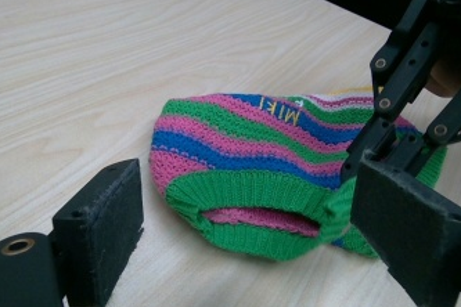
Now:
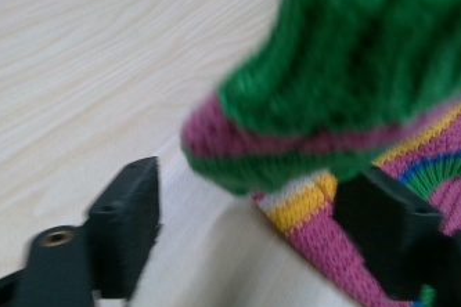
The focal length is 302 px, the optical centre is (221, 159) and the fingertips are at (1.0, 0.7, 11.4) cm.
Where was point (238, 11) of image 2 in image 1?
[261, 20]
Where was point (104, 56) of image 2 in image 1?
[152, 35]
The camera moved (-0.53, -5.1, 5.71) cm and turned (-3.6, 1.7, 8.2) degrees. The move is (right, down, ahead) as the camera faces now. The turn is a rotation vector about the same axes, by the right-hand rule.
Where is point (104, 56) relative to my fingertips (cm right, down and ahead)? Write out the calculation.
In image 1: (152, 35)
Lens distortion: small
Corrected for the turn = (152, 35) rotated by (3.6, -1.7, -8.2) degrees = (121, 23)
Disparity in y = 23 - 56 = -33 px
Pixels from centre = 23 - 159 = -136 px
Depth = (focal length × move down - pixels from centre × move ahead) / disparity = (302 × (-5.1) - (-136) × 5.71) / (-33) = (-1540.2 - (-776.56)) / (-33) = -763.64 / (-33) = 23.1 cm
Right of the camera = (x - centre x) × depth / focal length = (104 - 221) × 23.1 / 302 = -8.9 cm
Down from the camera = (y - centre y) × depth / focal length = (56 - 159) × 23.1 / 302 = -7.9 cm
Offset = (right, down, depth) - fingertips = (-8.9, -7.9, 23.1) - (1.0, 0.7, 11.4) = (-9.9, -8.6, 11.7) cm
Between the fingers? no
